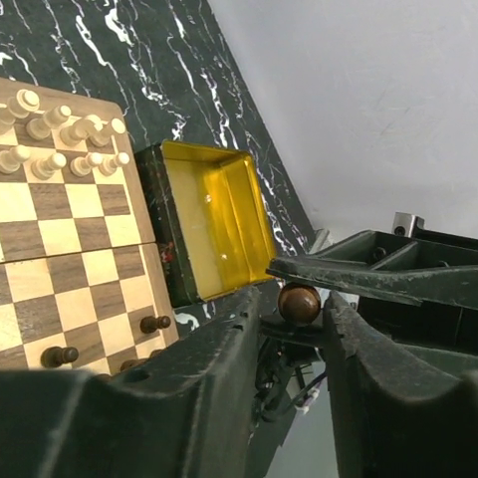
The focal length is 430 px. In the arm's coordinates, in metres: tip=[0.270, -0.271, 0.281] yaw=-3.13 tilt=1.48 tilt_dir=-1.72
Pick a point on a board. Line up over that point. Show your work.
Board: pixel (23, 273)
Where the gripper would land: (289, 294)
Offset right in the picture ≈ 0.024 m, after correcting for the viewing angle (in raw pixels, the point is left of the landing spot)
Offset up in the picture ≈ 0.072 m
Picture right, in the arm's axes = (cos(yaw), sin(yaw)) = (cos(-3.13), sin(-3.13)) = (-1.000, -0.012)
Picture up, in the arm's axes = (-sin(yaw), cos(yaw)) = (0.012, -1.000)
Move = offset right × picture right + offset up × picture up = 0.024 × (-1.000, -0.012) + 0.072 × (0.012, -1.000) = (-0.023, -0.072) m
New position = tip + move = (0.270, -0.271) + (-0.023, -0.072) = (0.247, -0.343) m
Distance to move = √((-0.023)² + (-0.072)²) = 0.076 m
Lined up before moving (within 0.02 m)? 0.076 ≥ 0.02, so no
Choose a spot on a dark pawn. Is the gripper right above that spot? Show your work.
Dark pawn: pixel (59, 356)
Where the gripper would land: (289, 294)
Offset right in the picture ≈ 0.057 m, after correcting for the viewing angle (in raw pixels, the point is left of the landing spot)
Offset up in the picture ≈ 0.018 m, after correcting for the viewing angle (in raw pixels, the point is below the landing spot)
Picture right, in the arm's axes = (cos(yaw), sin(yaw)) = (cos(-3.13), sin(-3.13)) = (-1.000, -0.012)
Picture up, in the arm's axes = (-sin(yaw), cos(yaw)) = (0.012, -1.000)
Move = offset right × picture right + offset up × picture up = 0.057 × (-1.000, -0.012) + 0.018 × (0.012, -1.000) = (-0.057, -0.019) m
New position = tip + move = (0.270, -0.271) + (-0.057, -0.019) = (0.213, -0.290) m
Distance to move = √((-0.057)² + (-0.019)²) = 0.060 m
Lined up (within 0.02 m)? 0.060 ≥ 0.02, so no
